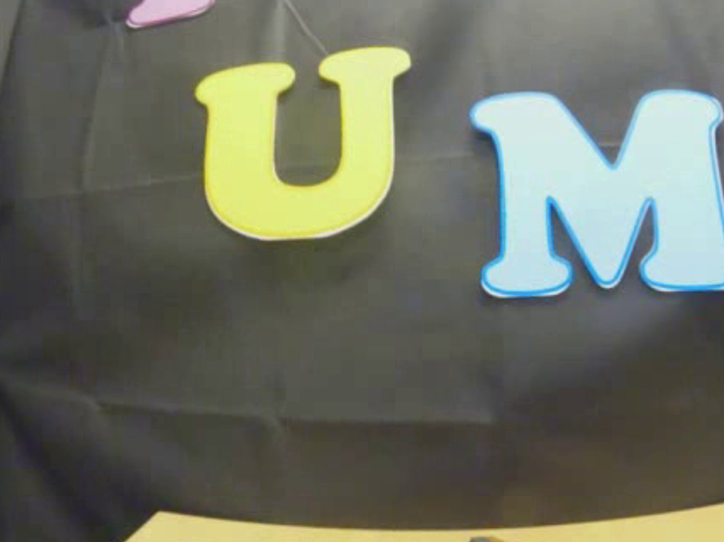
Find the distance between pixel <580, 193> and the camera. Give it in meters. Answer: 0.740 meters
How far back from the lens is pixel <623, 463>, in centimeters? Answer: 71.5 centimeters
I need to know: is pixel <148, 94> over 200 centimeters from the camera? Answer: no
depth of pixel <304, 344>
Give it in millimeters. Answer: 832 millimeters
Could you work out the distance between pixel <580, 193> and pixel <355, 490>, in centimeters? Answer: 61.9 centimeters
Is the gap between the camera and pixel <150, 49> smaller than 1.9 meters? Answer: yes
